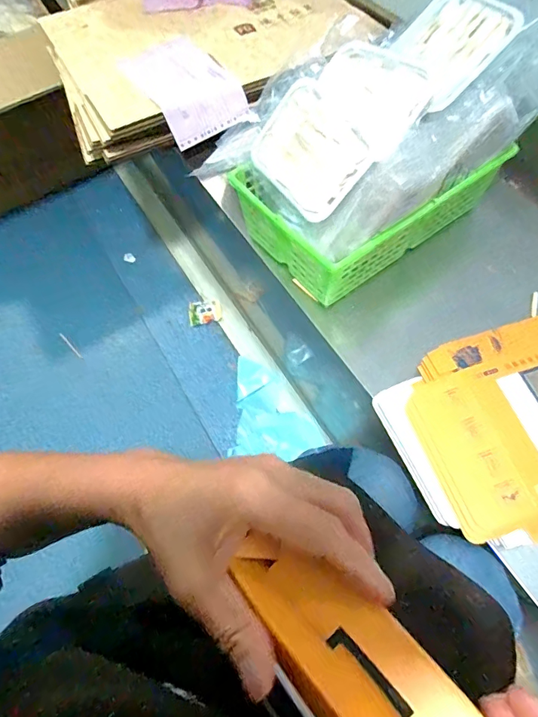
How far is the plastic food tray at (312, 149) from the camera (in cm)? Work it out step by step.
Opposite edges: (273, 110), (352, 189)
Actual size: about 13.4 cm
Apparent size = sqrt((352 - 273)^2 + (189 - 110)^2) = 112 px
Focal length: about 430 px
Distance = focal length * actual size / apparent size = 430 * 13.4 / 112 = 51.4 cm
